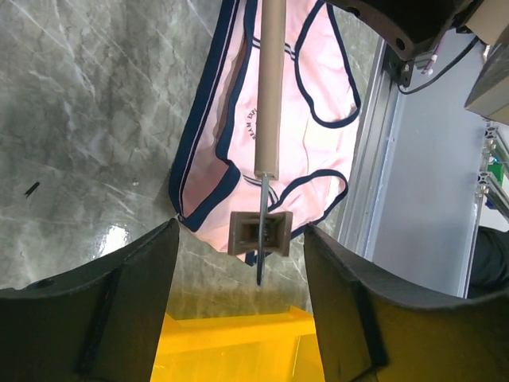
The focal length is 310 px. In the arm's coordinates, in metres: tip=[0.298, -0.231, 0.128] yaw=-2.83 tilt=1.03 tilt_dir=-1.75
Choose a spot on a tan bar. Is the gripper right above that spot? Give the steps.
Tan bar: pixel (274, 40)
Spot straight below the gripper: (241, 229)
Offset right in the image ≈ 0.008 m
Offset up in the image ≈ 0.088 m
Image right, in the arm's axes = (cos(yaw), sin(yaw)) = (cos(-2.83), sin(-2.83)) = (-0.952, -0.307)
Image up, in the arm's axes = (-sin(yaw), cos(yaw)) = (0.307, -0.952)
Move = offset right * image right + offset up * image up = 0.008 * (-0.952, -0.307) + 0.088 * (0.307, -0.952) = (0.019, -0.086) m
Target = tip + move = (0.298, -0.231) + (0.019, -0.086) = (0.317, -0.317) m
Distance to move = sqrt(0.019^2 + (-0.086)^2) = 0.088 m
Lined up (within 0.02 m)? 0.088 >= 0.02, so no
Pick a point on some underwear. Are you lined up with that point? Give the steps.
Underwear: pixel (231, 187)
Spot straight below the gripper: (241, 229)
Offset right in the image ≈ 0.048 m, after correcting for the viewing angle (in raw pixels, the point is left of the landing spot)
Offset up in the image ≈ 0.019 m
Image right, in the arm's axes = (cos(yaw), sin(yaw)) = (cos(-2.83), sin(-2.83)) = (-0.952, -0.307)
Image up, in the arm's axes = (-sin(yaw), cos(yaw)) = (0.307, -0.952)
Move = offset right * image right + offset up * image up = 0.048 * (-0.952, -0.307) + 0.019 * (0.307, -0.952) = (-0.040, -0.033) m
Target = tip + move = (0.298, -0.231) + (-0.040, -0.033) = (0.258, -0.264) m
Distance to move = sqrt((-0.040)^2 + (-0.033)^2) = 0.052 m
Lined up (within 0.02 m)? 0.052 >= 0.02, so no
